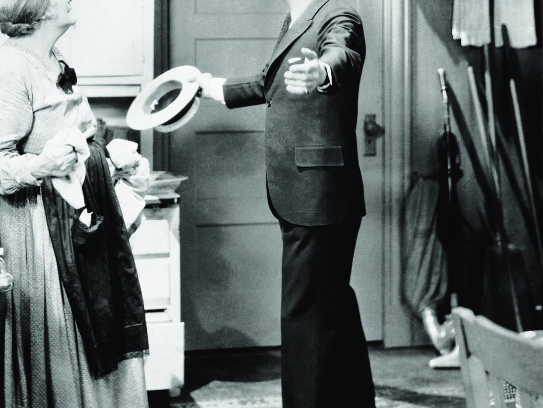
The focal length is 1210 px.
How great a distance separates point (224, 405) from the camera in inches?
189

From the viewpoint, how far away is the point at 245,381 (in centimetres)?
514

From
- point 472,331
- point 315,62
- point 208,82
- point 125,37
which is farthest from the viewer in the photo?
point 125,37

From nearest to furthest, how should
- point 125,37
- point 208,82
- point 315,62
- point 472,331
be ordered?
1. point 472,331
2. point 315,62
3. point 208,82
4. point 125,37

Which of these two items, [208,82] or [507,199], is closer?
[208,82]

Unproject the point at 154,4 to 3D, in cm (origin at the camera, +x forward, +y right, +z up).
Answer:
(516, -50, 85)

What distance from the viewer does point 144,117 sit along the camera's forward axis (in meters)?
4.22

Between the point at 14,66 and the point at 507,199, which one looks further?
the point at 507,199

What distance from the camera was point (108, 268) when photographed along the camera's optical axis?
3733 millimetres

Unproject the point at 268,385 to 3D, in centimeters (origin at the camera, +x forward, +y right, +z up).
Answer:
(510, -1, -76)

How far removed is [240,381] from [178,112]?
1454 mm

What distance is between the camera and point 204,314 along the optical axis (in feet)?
18.0

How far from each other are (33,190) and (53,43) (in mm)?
461

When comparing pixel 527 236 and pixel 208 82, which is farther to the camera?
pixel 527 236

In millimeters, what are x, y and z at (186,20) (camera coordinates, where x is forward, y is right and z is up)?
(5338, -378, 813)

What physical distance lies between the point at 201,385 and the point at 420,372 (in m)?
0.97

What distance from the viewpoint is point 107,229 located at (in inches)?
147

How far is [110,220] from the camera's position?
12.3 ft

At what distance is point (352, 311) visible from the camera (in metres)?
4.03

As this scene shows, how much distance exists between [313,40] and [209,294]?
6.23 ft

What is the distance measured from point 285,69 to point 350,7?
29 centimetres

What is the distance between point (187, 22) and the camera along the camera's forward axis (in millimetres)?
5338

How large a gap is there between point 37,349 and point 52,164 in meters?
0.59
